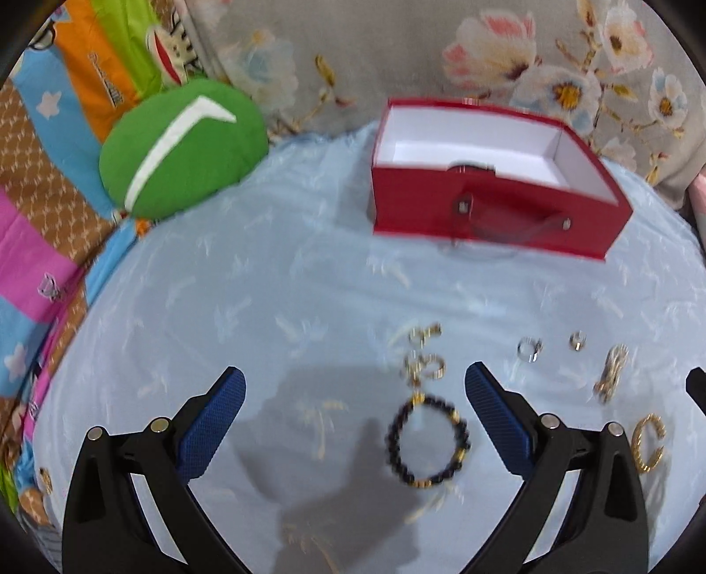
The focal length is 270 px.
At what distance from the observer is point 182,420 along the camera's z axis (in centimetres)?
6.6

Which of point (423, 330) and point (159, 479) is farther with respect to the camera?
point (423, 330)

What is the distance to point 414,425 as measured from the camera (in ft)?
0.569

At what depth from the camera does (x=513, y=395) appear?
7.9cm

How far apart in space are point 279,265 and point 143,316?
0.193 metres

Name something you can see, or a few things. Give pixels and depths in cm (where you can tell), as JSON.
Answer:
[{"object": "green cushion", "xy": [181, 145], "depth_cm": 37.7}, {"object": "dark bead bracelet", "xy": [426, 442]}]

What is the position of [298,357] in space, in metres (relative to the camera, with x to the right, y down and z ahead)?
(-0.046, 0.060, 0.220)

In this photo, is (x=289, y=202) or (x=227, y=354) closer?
(x=227, y=354)

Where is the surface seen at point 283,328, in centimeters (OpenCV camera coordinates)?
(-6.3, 3.8, 24.0)

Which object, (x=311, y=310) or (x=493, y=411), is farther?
(x=311, y=310)

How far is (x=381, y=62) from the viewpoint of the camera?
14.22 inches

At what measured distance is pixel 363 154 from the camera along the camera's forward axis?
42.4cm

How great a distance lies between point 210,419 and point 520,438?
10.0 cm

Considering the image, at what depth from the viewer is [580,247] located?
251 millimetres

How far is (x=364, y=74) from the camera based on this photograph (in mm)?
388

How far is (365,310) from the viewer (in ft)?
0.804

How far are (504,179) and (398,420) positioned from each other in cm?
23.3

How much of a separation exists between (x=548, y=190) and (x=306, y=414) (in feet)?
0.990
